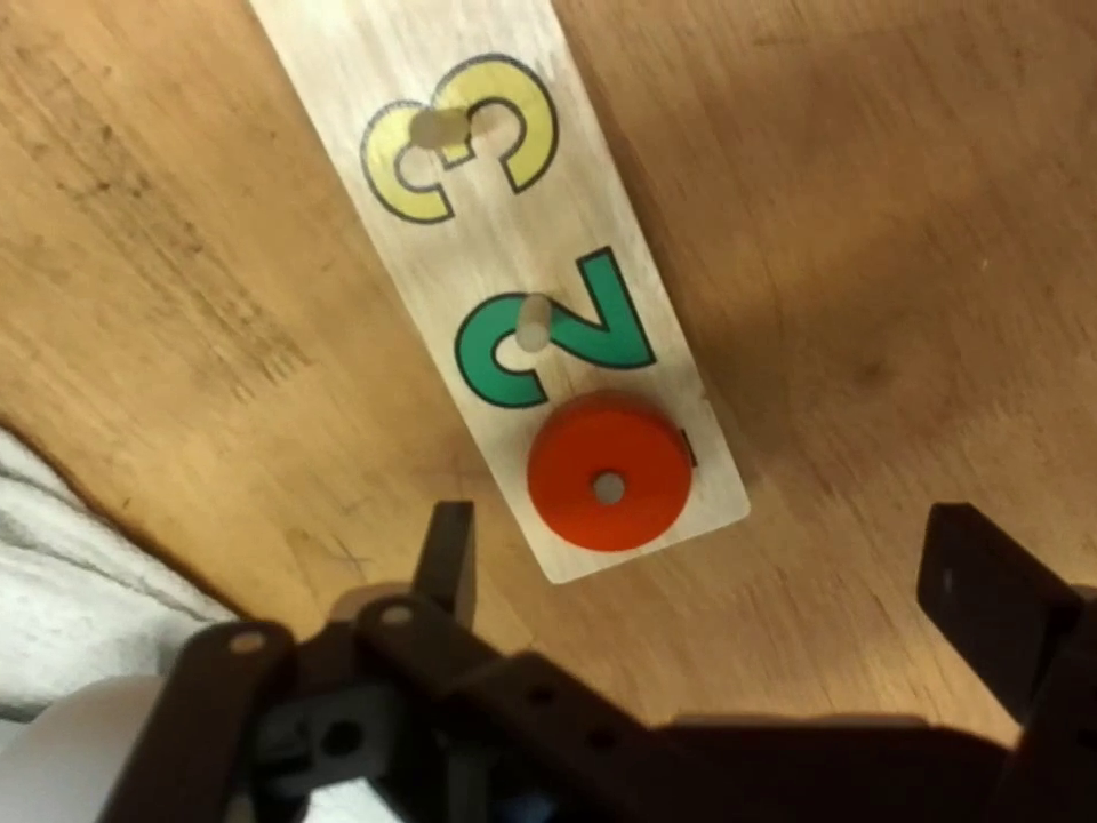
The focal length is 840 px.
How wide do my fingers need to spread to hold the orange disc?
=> It's about 3.5 centimeters across.
